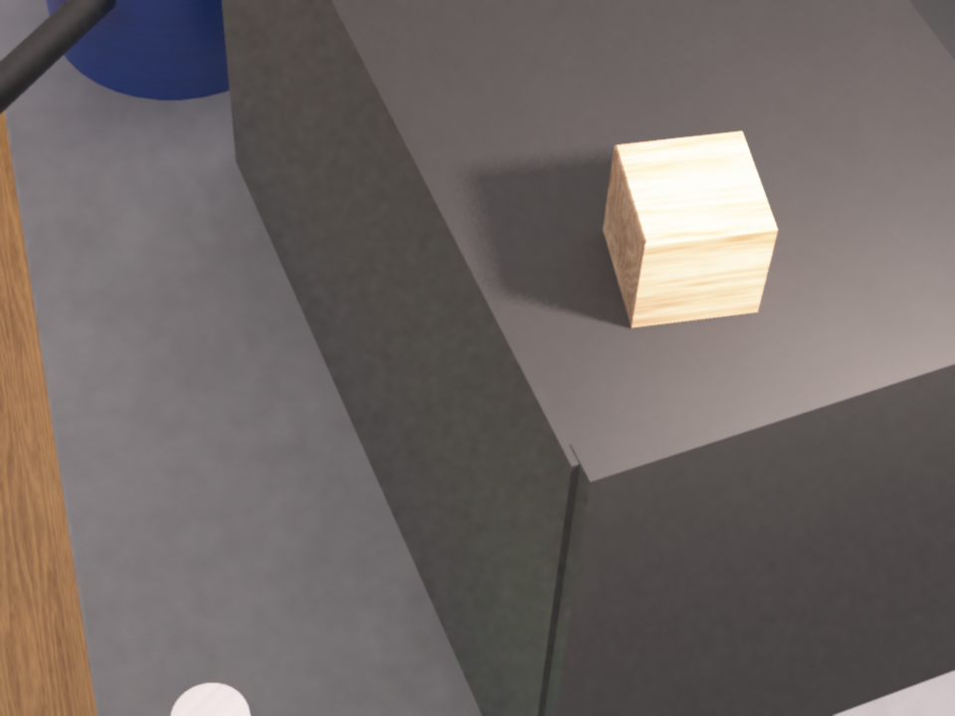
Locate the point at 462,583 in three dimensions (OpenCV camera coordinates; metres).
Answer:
(-0.008, 0.110, 0.962)

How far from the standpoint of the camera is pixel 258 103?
1.105 metres

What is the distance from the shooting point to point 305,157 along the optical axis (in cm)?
102.4

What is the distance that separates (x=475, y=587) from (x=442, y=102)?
0.785 ft

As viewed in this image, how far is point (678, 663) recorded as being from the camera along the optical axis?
2.908 feet

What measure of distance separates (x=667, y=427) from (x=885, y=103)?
0.202m

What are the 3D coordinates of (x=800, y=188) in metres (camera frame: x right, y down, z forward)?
(0.134, -0.070, 0.819)

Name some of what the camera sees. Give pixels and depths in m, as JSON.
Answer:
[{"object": "block", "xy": [687, 229], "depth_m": 0.735}]

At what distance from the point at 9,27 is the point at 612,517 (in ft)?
2.305

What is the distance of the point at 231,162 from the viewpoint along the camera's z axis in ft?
4.026

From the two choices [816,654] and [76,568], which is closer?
[816,654]

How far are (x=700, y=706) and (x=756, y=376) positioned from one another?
0.237 m

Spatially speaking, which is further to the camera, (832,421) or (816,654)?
(816,654)

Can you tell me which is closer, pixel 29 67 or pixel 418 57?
pixel 418 57

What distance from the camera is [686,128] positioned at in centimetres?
83.7

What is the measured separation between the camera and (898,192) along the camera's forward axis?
0.819 m

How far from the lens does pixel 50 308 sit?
3.782 feet

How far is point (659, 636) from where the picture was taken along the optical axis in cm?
85.6
